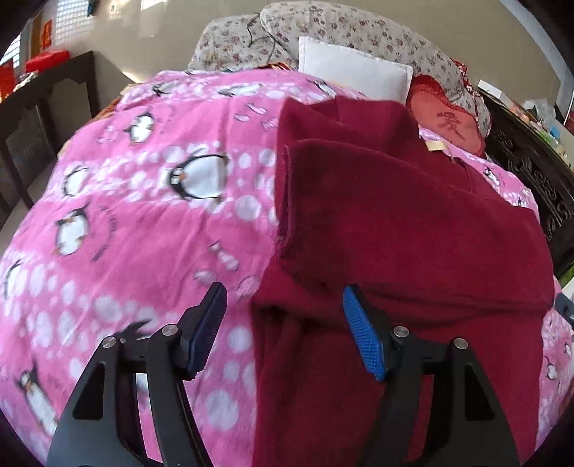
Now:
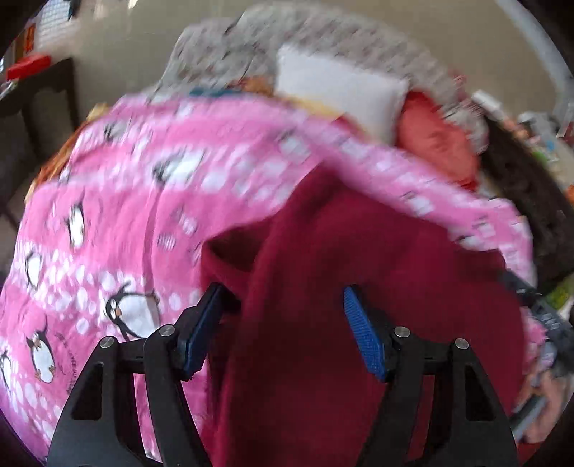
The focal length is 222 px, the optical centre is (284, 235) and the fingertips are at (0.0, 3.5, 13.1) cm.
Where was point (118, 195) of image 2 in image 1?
[190, 102]
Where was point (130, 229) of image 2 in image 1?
[206, 115]
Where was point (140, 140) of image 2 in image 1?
[195, 86]
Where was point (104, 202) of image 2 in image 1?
[176, 106]
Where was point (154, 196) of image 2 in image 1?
[226, 99]
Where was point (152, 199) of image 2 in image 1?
[224, 100]
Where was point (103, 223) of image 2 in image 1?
[177, 115]
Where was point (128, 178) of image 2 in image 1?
[196, 97]
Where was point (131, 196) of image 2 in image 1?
[202, 102]
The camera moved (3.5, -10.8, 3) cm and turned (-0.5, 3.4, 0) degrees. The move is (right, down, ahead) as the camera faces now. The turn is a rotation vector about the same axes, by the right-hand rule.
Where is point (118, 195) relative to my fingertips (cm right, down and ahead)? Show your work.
Same point in image 1: (190, 102)
Lens distortion: too large to triangulate
Depth by eye ≈ 15.2 cm
Right of the camera ≈ -14.6 cm
Down from the camera ≈ -3.5 cm
Offset = (right, down, depth) - fingertips = (-14.6, -3.5, 15.2) - (0.0, 3.5, 13.1) = (-14.6, -7.0, 2.1) cm
Between the fingers? no
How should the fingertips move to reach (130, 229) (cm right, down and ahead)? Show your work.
Same point in image 1: (206, 115)
Lens distortion: too large to triangulate
Depth by eye ≈ 13.9 cm
Right of the camera ≈ -11.7 cm
Down from the camera ≈ -0.5 cm
Offset = (right, down, depth) - fingertips = (-11.7, -0.5, 13.9) - (0.0, 3.5, 13.1) = (-11.7, -4.0, 0.8) cm
Between the fingers? no
